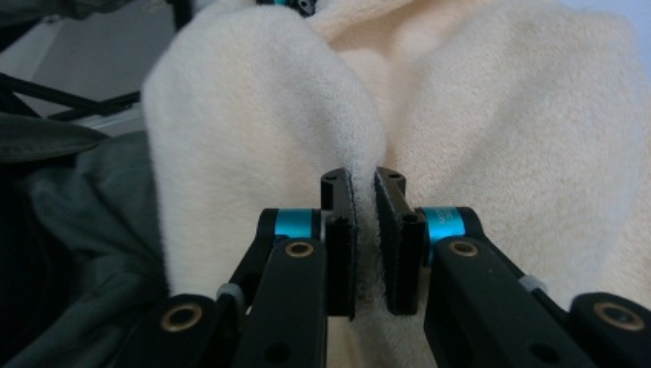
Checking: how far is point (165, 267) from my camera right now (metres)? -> ~0.296 metres
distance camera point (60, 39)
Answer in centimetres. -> ~183.4 centimetres
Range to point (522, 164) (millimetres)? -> ~134 millimetres
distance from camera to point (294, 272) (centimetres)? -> ~6.4 centimetres
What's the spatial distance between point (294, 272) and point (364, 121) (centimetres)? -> ~8.3 centimetres
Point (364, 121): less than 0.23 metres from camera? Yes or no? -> Yes
